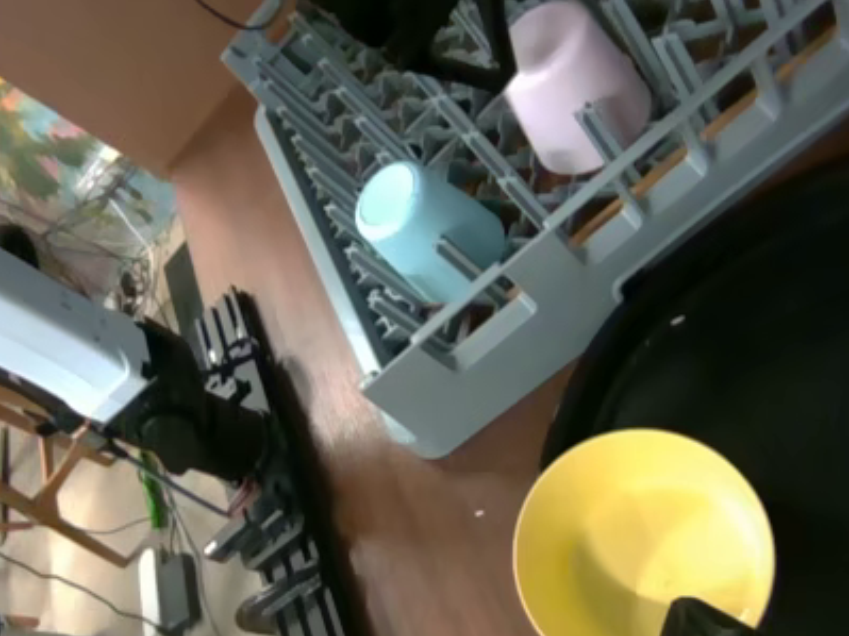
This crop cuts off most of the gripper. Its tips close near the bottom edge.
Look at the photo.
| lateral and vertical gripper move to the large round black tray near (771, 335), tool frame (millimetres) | 234 right, then 59 down |
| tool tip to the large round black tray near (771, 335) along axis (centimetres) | 27 |
